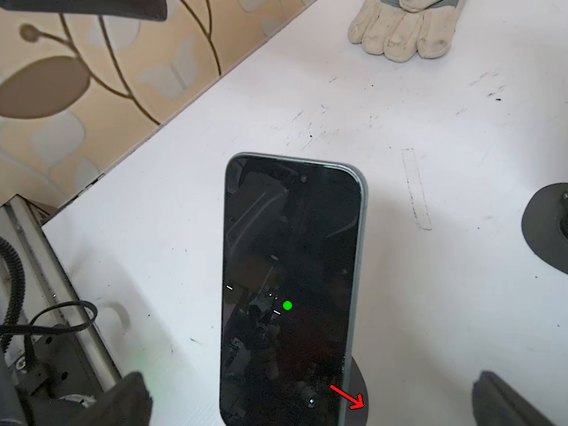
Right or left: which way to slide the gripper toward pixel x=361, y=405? Pretty sure it's right.
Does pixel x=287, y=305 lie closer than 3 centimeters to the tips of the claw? No
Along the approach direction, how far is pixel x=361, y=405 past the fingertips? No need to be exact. 9 centimeters ahead.
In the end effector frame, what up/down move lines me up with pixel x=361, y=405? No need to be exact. Nudge it 13 centimeters down.
